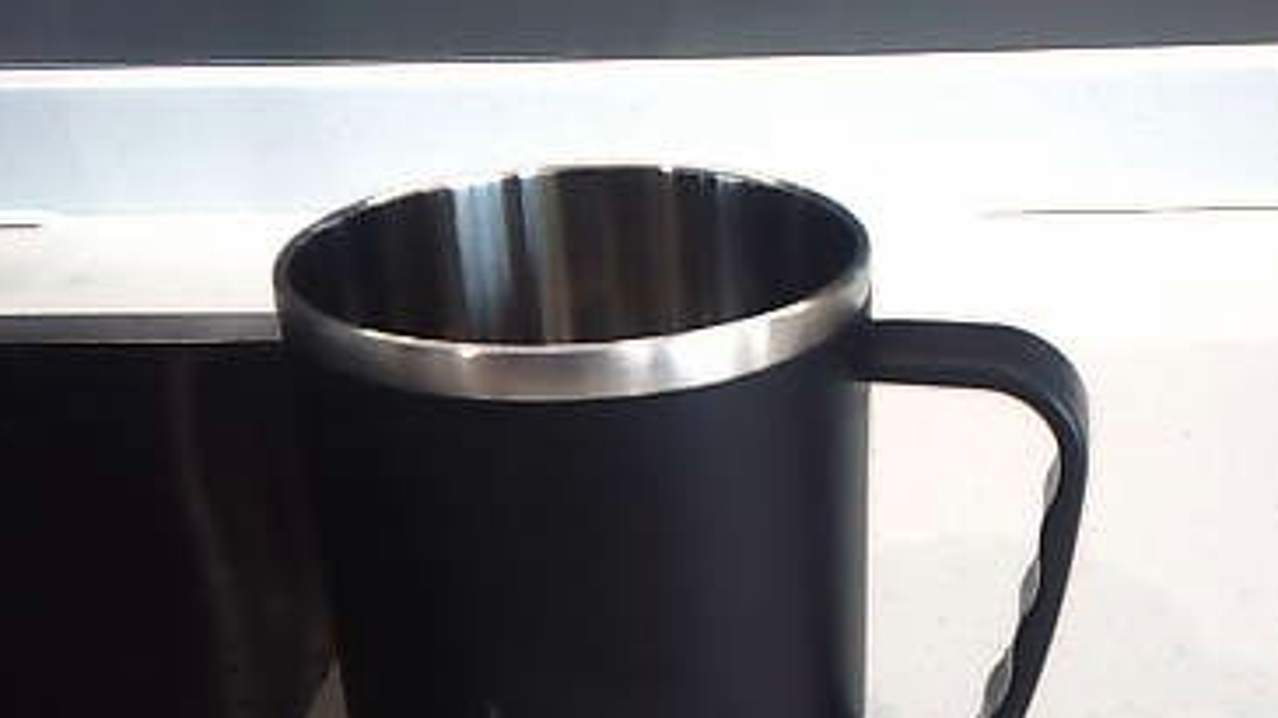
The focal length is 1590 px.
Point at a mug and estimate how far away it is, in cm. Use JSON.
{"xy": [586, 380], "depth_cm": 18.9}
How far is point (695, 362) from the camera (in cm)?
19.3
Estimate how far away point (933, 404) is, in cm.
44.3
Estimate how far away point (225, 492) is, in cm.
49.7
